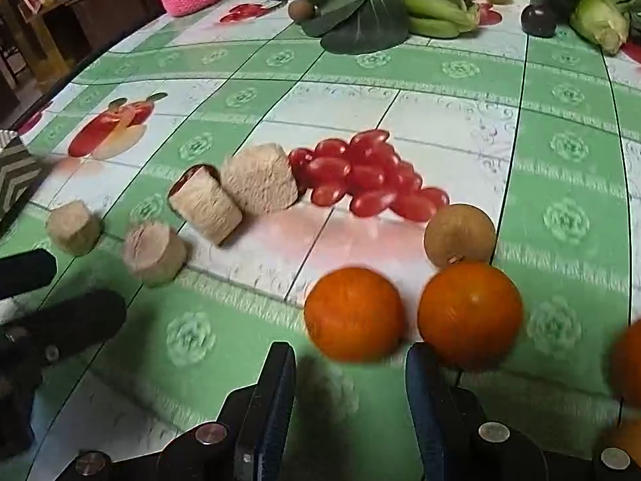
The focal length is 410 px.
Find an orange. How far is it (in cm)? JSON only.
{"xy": [353, 312], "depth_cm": 11.8}
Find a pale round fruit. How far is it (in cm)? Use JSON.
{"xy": [460, 231], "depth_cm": 13.1}
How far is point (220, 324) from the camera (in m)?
0.149
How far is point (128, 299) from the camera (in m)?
0.164
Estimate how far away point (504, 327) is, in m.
0.110
